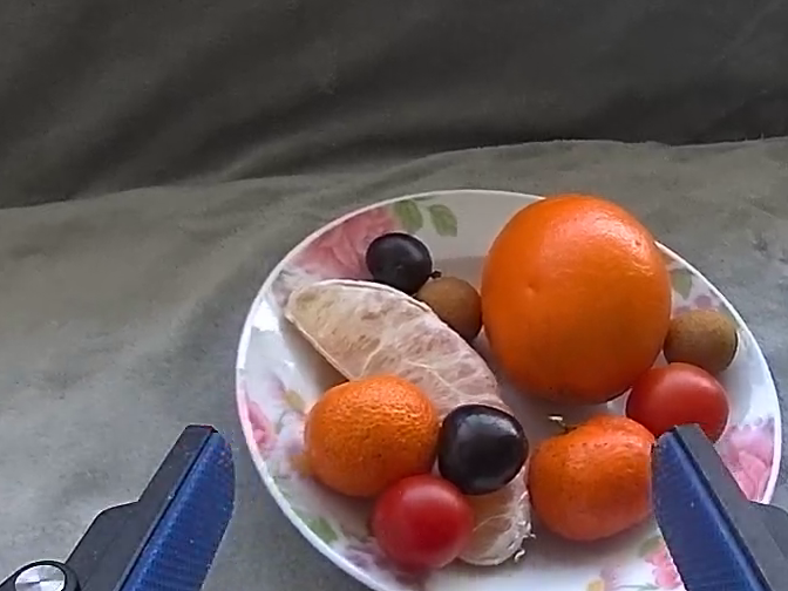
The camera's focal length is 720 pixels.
Would the part of the plate located at (564, 586) be in the half of this photo touching the neighbouring image if the neighbour went on the right?

yes

Scanning sideways across the image, starting from which edge, left or right, would the plate located at (564, 586) turn up later?

left

